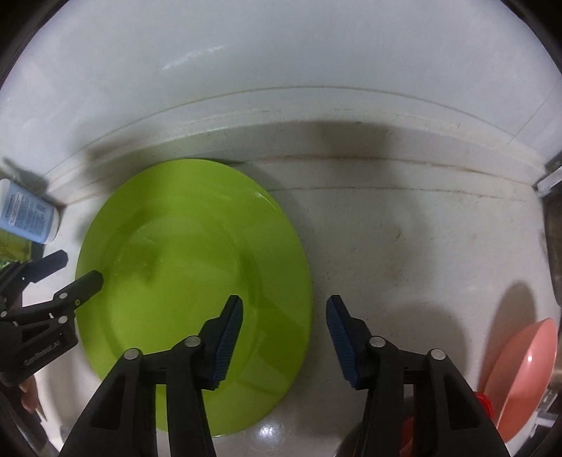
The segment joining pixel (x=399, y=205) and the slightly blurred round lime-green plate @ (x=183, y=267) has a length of 17.3 cm.
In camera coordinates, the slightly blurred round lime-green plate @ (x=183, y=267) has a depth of 14.6 cm.
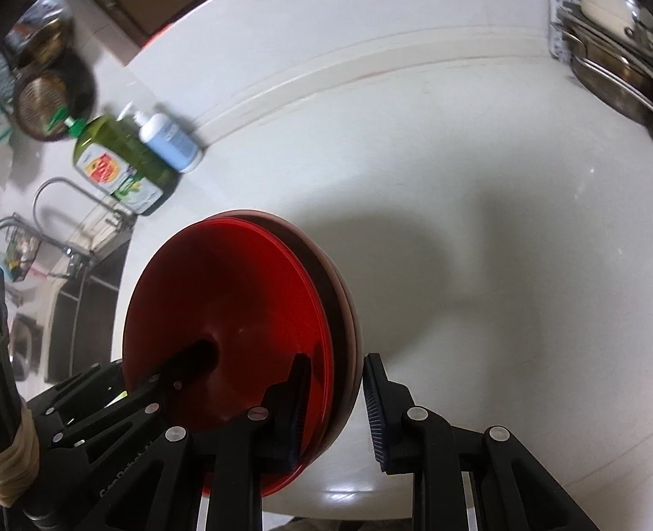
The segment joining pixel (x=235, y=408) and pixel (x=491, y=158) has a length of 31.6 cm.
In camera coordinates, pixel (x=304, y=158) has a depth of 33.5 cm.
